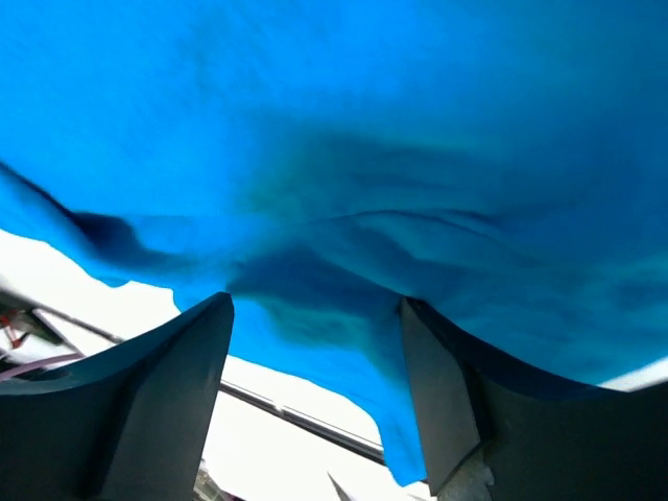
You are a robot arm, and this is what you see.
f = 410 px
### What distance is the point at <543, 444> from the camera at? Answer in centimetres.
5.3 cm

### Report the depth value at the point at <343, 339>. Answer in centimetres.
16.8 cm

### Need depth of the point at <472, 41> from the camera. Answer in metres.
0.087 m

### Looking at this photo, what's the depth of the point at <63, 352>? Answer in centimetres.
47.6 cm

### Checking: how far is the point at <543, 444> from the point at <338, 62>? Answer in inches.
3.5 in

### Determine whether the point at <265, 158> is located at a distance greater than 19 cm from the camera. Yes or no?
no

